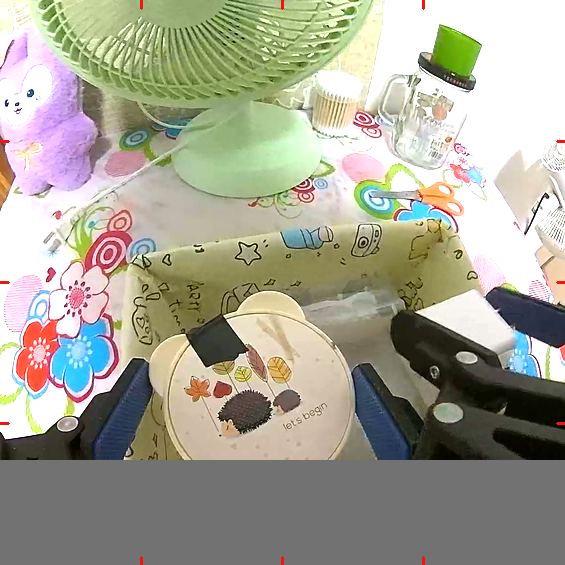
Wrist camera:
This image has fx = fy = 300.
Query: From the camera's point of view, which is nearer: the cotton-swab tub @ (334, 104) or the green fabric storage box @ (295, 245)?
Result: green fabric storage box
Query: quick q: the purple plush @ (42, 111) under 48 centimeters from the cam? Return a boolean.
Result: True
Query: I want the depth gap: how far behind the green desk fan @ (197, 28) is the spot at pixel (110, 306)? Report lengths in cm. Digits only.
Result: 9
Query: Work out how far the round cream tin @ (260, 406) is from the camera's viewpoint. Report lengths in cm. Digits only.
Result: 9
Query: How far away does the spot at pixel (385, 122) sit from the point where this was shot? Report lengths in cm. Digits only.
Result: 42
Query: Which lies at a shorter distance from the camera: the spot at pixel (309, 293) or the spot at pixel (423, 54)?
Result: spot at pixel (309, 293)
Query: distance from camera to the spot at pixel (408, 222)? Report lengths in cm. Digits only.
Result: 17
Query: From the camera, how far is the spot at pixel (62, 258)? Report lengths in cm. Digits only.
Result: 25
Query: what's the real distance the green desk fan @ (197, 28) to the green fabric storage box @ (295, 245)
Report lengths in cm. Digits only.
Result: 13
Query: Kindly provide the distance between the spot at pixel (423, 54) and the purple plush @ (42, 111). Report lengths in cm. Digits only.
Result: 42
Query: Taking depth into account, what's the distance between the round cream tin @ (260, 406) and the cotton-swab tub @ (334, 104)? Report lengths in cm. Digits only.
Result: 34
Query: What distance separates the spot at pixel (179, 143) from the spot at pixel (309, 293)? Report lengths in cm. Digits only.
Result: 25
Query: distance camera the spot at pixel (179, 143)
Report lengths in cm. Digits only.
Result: 33
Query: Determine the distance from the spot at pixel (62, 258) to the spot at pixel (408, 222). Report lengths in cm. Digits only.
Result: 31
